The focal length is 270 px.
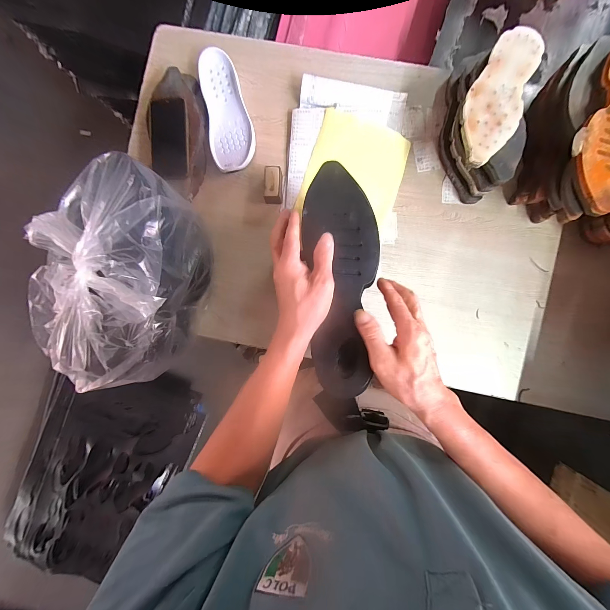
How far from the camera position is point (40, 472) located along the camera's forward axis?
1.166 metres

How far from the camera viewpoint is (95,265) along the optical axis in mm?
339

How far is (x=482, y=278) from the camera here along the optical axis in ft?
1.895

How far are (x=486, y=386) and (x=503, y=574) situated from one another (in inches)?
17.63

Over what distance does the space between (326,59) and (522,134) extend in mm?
444

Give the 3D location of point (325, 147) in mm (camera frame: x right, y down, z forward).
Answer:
(44, -340, 577)

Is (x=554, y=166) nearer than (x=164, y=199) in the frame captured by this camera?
No

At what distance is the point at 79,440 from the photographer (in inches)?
44.49

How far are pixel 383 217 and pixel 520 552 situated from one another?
0.538 metres

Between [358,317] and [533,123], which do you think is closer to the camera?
[358,317]

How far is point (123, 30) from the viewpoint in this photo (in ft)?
2.538

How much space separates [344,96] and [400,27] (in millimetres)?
930

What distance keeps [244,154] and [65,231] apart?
0.370 metres

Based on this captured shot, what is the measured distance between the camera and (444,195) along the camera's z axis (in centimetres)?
58.0

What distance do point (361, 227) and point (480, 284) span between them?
0.384 meters

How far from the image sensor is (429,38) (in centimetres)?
106.9

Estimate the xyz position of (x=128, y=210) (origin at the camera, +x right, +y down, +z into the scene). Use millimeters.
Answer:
(-230, -123, 348)

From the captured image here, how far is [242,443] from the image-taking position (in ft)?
0.996

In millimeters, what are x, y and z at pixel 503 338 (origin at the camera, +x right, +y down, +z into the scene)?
(421, 72, 567)

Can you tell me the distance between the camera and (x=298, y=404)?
510 millimetres

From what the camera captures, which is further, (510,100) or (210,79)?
(210,79)

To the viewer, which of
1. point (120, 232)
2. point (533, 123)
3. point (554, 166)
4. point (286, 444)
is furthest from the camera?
point (533, 123)

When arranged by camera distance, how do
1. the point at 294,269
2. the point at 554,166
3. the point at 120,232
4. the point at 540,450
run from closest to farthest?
the point at 294,269, the point at 120,232, the point at 554,166, the point at 540,450
